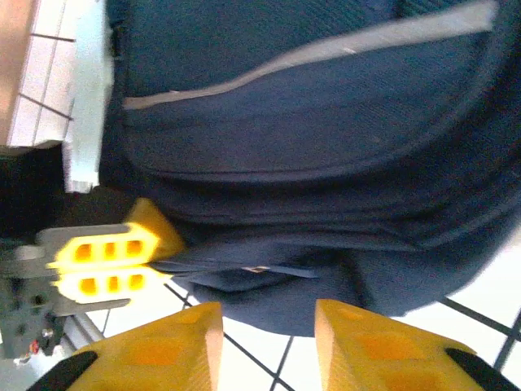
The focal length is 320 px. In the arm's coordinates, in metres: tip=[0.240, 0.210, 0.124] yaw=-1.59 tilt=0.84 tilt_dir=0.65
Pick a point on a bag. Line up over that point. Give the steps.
Bag: at (326, 147)
Where the gripper would land: (353, 290)
Offset right in the picture ≈ 0.004 m
Offset up in the picture ≈ 0.062 m
Picture right, in the arm's axes = (cos(yaw), sin(yaw)) = (cos(-1.59), sin(-1.59)) = (-0.019, -1.000)
Picture up, in the arm's axes = (-sin(yaw), cos(yaw)) = (1.000, -0.019)
Move = offset right × picture right + offset up × picture up = 0.004 × (-0.019, -1.000) + 0.062 × (1.000, -0.019) = (0.062, -0.005) m
Target = tip + move = (0.240, 0.210) + (0.062, -0.005) = (0.302, 0.205) m
Distance to move = √(0.062² + (-0.005)²) = 0.062 m
Lined up before the move (within 0.02 m)? 0.062 ≥ 0.02, so no
